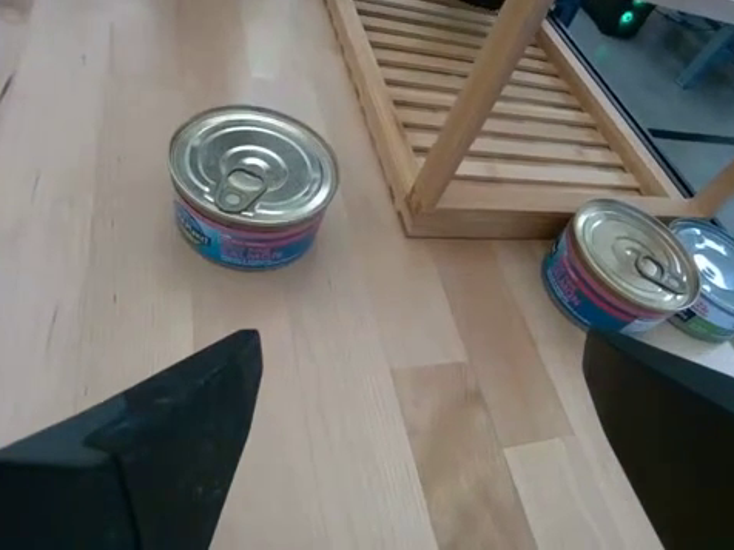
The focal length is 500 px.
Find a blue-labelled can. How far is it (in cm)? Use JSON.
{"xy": [619, 271], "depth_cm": 28.7}
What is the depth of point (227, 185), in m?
0.24
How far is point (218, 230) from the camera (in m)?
0.24
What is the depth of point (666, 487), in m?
0.08
